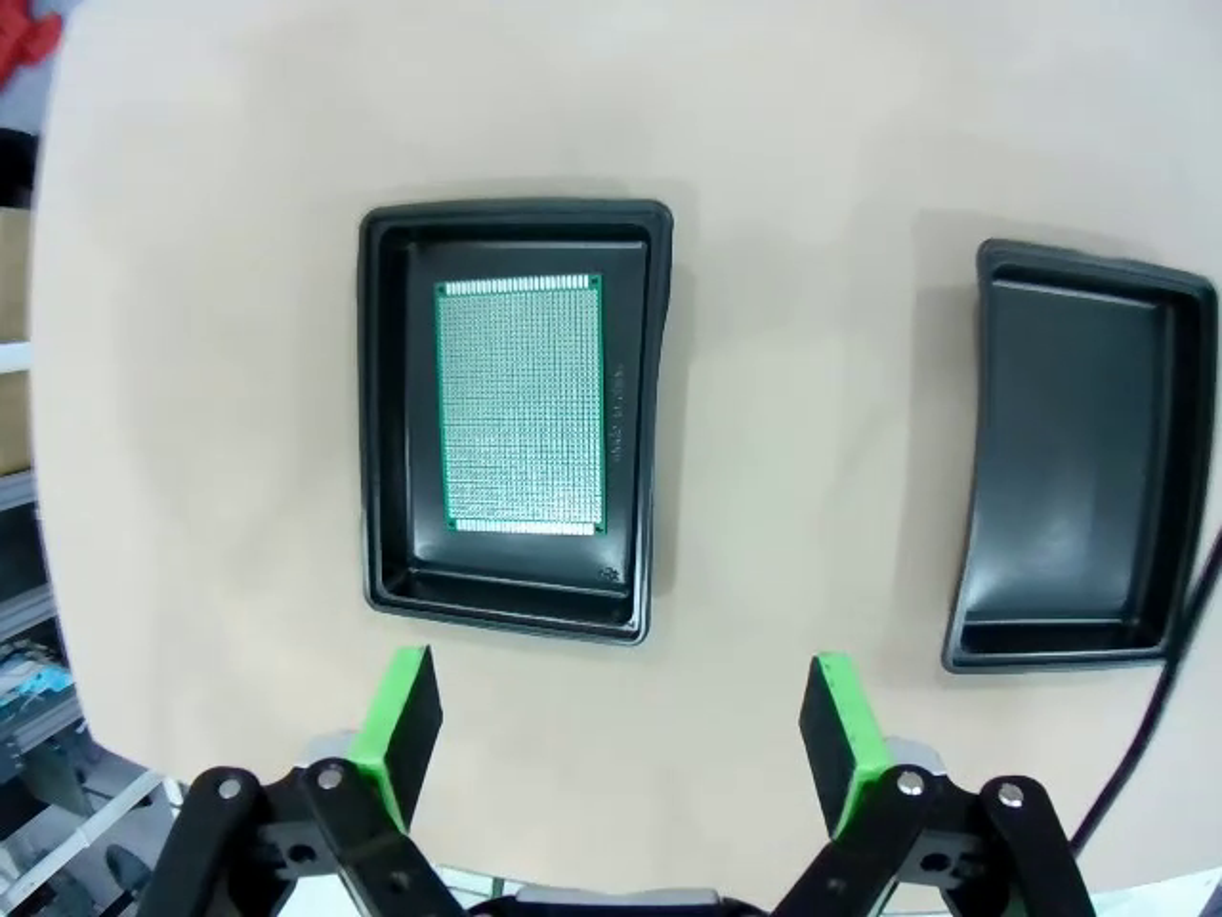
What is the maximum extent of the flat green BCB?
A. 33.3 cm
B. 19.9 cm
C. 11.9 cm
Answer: C.
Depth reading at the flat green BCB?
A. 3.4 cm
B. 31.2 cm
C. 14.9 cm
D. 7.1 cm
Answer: B.
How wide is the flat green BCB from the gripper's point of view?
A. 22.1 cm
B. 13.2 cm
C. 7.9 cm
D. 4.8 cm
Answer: C.
